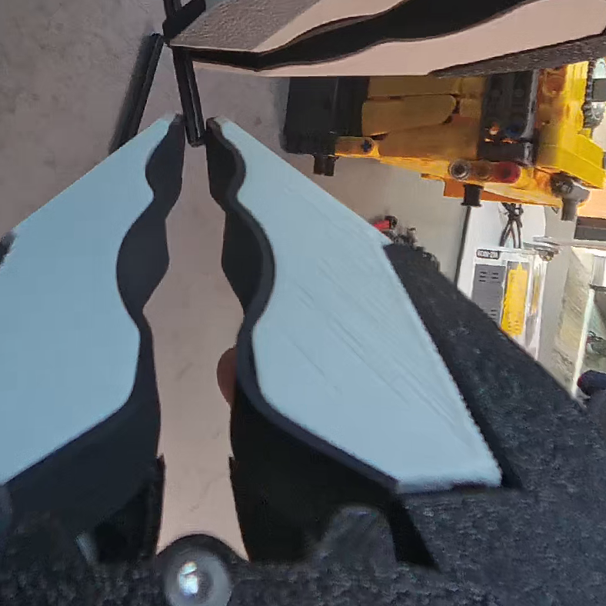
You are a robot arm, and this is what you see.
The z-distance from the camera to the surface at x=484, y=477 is 7.3 cm.
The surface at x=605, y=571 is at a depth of 6.7 cm.
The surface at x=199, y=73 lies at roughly 21.4 cm from the camera.
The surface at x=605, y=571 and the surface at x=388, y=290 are 3.8 cm apart.
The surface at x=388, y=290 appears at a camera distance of 9.1 cm.
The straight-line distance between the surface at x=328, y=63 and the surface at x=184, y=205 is 9.6 cm.
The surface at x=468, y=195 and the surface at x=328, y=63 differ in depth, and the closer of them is the surface at x=328, y=63.
